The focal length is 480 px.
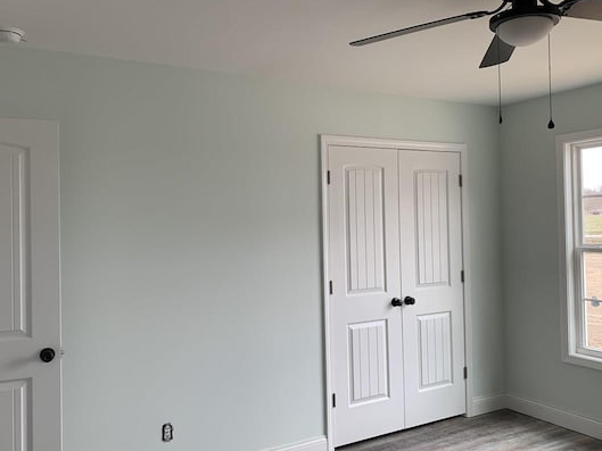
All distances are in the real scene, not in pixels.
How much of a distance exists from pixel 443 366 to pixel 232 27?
2.97 m

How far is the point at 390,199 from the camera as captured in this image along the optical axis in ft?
11.9

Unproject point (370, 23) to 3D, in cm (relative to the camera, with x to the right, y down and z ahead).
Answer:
(33, -96, 230)

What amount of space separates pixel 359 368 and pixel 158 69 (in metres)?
2.40

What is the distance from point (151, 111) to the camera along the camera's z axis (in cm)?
282

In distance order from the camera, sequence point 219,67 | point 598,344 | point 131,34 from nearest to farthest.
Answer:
point 131,34 < point 219,67 < point 598,344

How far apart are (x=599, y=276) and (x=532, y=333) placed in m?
0.71

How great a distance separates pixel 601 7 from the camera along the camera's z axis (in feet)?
5.25

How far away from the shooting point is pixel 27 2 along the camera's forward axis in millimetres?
2023

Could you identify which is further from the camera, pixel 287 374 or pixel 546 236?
pixel 546 236

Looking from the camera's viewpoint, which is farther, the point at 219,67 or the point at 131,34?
the point at 219,67

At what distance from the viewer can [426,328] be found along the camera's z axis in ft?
12.4

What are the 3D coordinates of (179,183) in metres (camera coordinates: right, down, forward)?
(-0.73, -0.25, 2.89)

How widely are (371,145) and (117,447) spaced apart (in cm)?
253

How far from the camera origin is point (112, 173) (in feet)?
8.91

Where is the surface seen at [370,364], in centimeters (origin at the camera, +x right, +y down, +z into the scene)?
(51, 101, 353)

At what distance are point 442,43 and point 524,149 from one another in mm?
1771

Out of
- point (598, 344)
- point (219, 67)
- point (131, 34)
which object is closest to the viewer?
point (131, 34)

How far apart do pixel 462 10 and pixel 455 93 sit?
1546mm

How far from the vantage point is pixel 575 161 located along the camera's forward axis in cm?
364

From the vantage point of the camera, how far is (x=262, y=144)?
3.15m

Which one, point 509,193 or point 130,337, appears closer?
point 130,337

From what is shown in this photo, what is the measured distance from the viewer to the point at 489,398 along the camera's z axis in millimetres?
4062
